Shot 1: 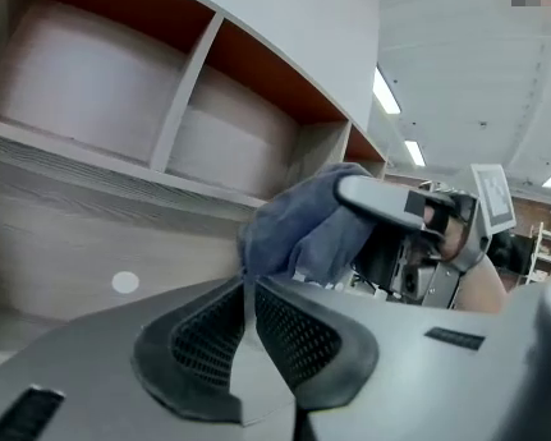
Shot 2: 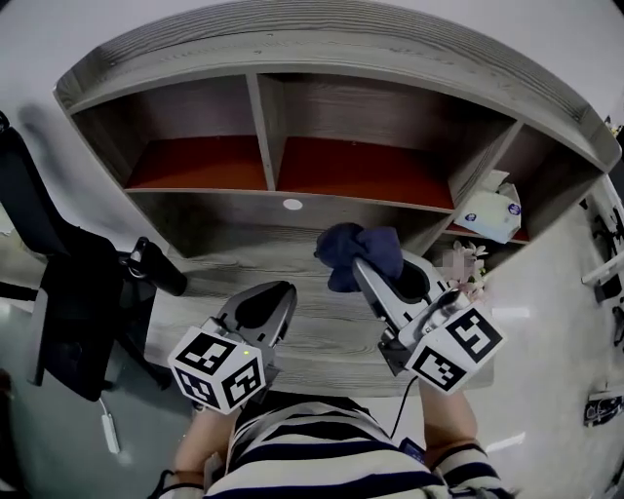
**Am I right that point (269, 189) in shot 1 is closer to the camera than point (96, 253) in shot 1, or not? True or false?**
False.

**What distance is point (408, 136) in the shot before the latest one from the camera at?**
Maybe 309.8 cm.

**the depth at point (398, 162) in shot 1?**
The camera is 398.7 cm from point (398, 162) in shot 1.

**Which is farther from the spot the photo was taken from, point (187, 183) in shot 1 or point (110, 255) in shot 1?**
Looks like point (110, 255) in shot 1.

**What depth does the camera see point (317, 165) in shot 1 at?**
Close to 40.4 cm.

